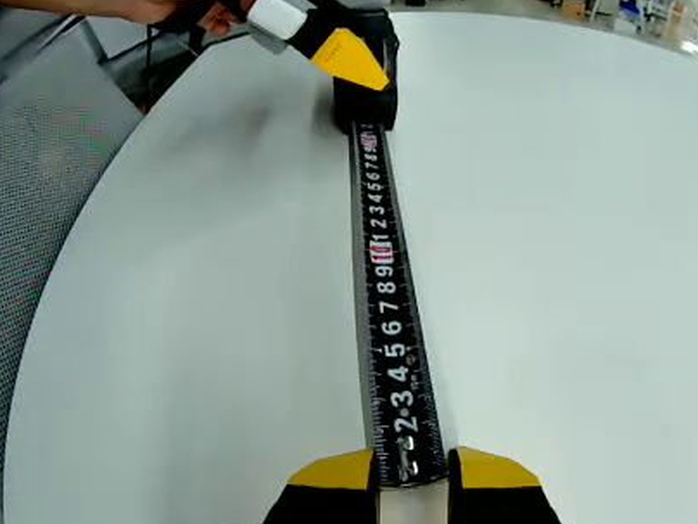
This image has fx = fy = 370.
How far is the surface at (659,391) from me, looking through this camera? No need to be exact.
11 cm from the camera.

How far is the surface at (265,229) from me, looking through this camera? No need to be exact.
21 cm from the camera.

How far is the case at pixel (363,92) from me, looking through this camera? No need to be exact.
23 cm from the camera.

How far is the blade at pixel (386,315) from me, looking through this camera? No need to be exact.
15 cm from the camera.

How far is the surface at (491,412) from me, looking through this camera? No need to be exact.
13 cm from the camera.

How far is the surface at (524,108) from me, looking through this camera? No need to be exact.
27 cm from the camera.

